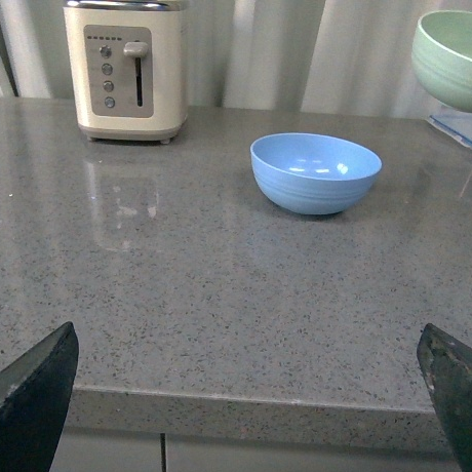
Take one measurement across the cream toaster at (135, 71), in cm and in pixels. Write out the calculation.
Actual span ≈ 15.2 cm
Edges: (71, 71), (186, 71)
Apparent span = 186 − 71 = 115 px
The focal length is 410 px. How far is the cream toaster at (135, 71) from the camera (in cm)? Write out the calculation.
Depth = focal length × actual span / apparent span = 410 × 15.2 / 115 = 54.2 cm
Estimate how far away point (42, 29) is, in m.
0.744
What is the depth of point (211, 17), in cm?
73.7
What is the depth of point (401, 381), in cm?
24.9
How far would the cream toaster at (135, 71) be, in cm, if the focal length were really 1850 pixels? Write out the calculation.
Depth = focal length × actual span / apparent span = 1850 × 15.2 / 115 = 244.5 cm
